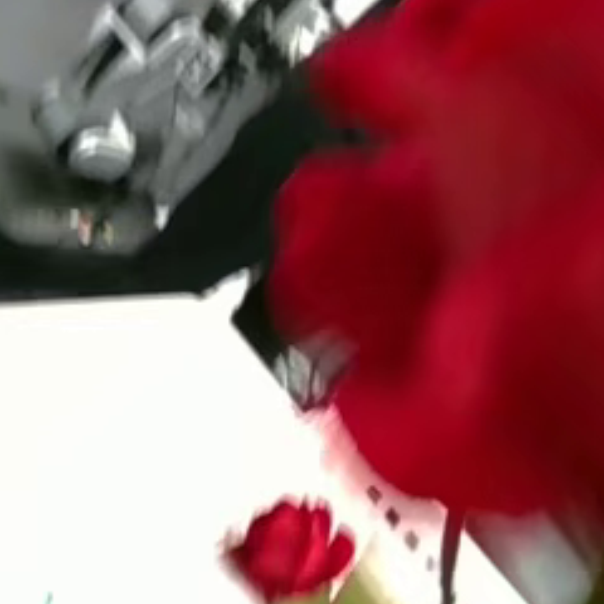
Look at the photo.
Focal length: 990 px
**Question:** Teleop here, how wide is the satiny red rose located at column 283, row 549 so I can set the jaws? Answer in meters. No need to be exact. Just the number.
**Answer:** 0.08

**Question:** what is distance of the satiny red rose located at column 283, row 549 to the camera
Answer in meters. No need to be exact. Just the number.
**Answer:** 0.73

